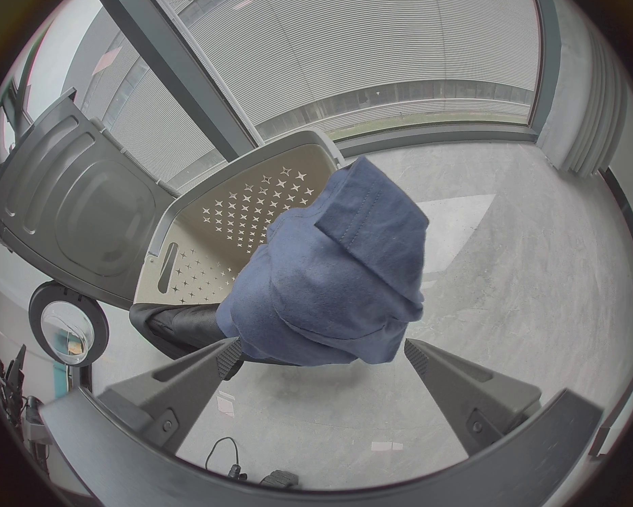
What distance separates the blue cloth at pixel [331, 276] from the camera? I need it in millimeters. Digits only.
101

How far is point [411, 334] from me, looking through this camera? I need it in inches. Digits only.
14.1

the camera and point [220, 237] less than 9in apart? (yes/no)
No.

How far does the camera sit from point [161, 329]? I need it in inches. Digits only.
7.1

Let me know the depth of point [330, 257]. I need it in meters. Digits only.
0.103

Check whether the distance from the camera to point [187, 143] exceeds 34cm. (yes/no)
Yes.

